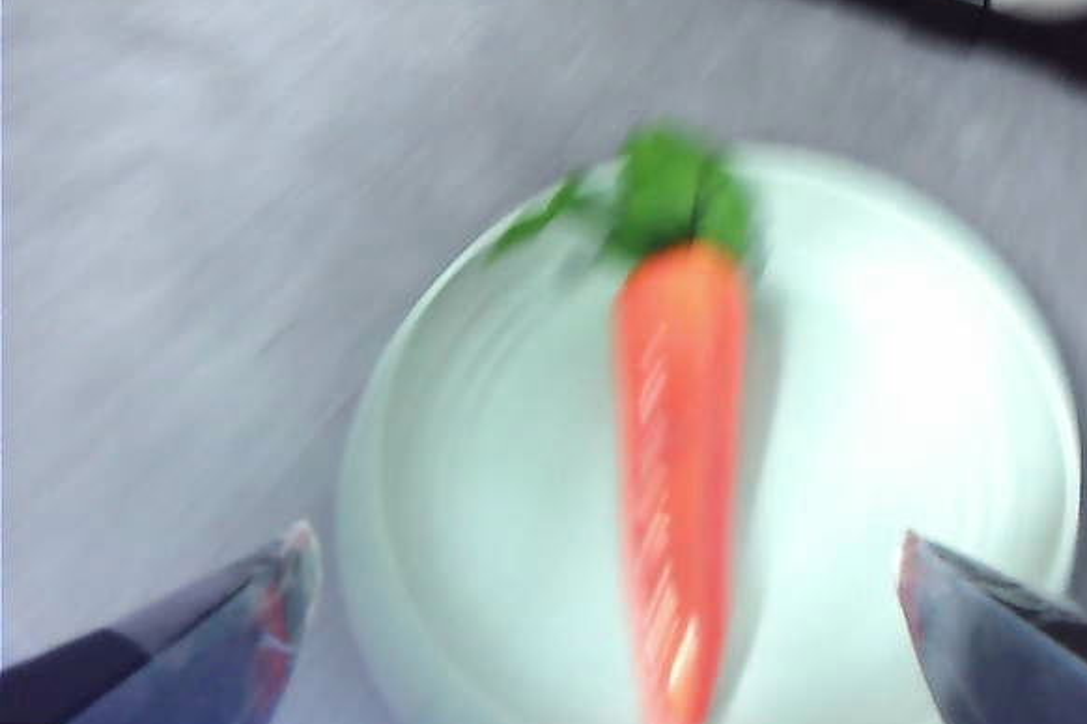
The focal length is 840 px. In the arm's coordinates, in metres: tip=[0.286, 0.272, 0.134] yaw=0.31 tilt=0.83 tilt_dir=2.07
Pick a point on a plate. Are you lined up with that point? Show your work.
Plate: pixel (906, 398)
Where the gripper would land, going straight down: (689, 654)
Gap right in the image ≈ 0.066 m
Gap up in the image ≈ 0.068 m
Image right, in the arm's axes = (cos(yaw), sin(yaw)) = (cos(0.31), sin(0.31)) = (0.952, 0.305)
Image up, in the arm's axes = (-sin(yaw), cos(yaw)) = (-0.305, 0.952)
Move = gap right × image right + gap up × image up = 0.066 × (0.952, 0.305) + 0.068 × (-0.305, 0.952) = (0.042, 0.085) m
Goal = tip + move = (0.286, 0.272) + (0.042, 0.085) = (0.328, 0.357) m
Distance to move = √(0.042² + 0.085²) = 0.095 m
Lined up (within 0.02 m)? 0.095 ≥ 0.02, so no
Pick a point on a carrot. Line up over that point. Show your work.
Carrot: pixel (678, 215)
Where the gripper would land, going straight down: (689, 654)
Gap right in the image ≈ 0.006 m
Gap up in the image ≈ 0.117 m
Image right, in the arm's axes = (cos(yaw), sin(yaw)) = (cos(0.31), sin(0.31)) = (0.952, 0.305)
Image up, in the arm's axes = (-sin(yaw), cos(yaw)) = (-0.305, 0.952)
Move = gap right × image right + gap up × image up = 0.006 × (0.952, 0.305) + 0.117 × (-0.305, 0.952) = (-0.030, 0.113) m
Goal = tip + move = (0.286, 0.272) + (-0.030, 0.113) = (0.256, 0.385) m
Distance to move = √((-0.030)² + 0.113²) = 0.117 m
Lined up already (within 0.02 m)? 0.117 ≥ 0.02, so no
